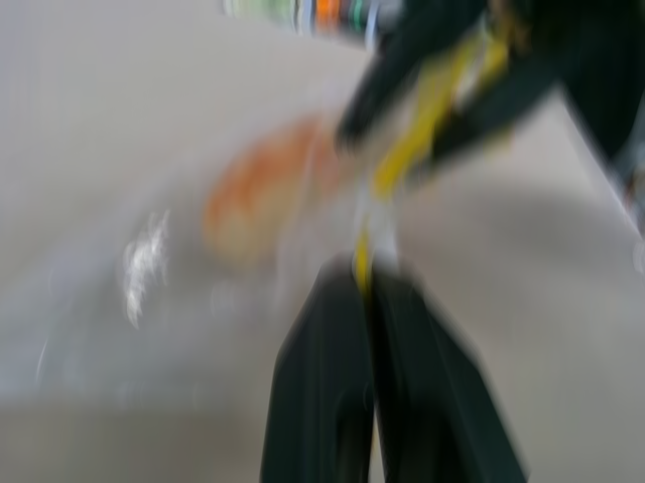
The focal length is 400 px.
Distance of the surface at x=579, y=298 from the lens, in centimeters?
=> That's 21.5 cm.
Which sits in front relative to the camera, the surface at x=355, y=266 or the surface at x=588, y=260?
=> The nearer one is the surface at x=355, y=266.
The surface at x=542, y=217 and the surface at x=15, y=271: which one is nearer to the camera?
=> Going with the surface at x=15, y=271.
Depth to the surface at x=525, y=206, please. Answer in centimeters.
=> The surface at x=525, y=206 sits about 28.1 cm away.
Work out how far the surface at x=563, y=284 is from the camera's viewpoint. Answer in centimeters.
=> 22.2 cm from the camera.
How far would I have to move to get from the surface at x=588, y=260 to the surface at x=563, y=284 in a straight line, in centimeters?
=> Close to 3.9 cm.
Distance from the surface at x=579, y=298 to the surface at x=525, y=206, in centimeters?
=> It's about 8.8 cm.
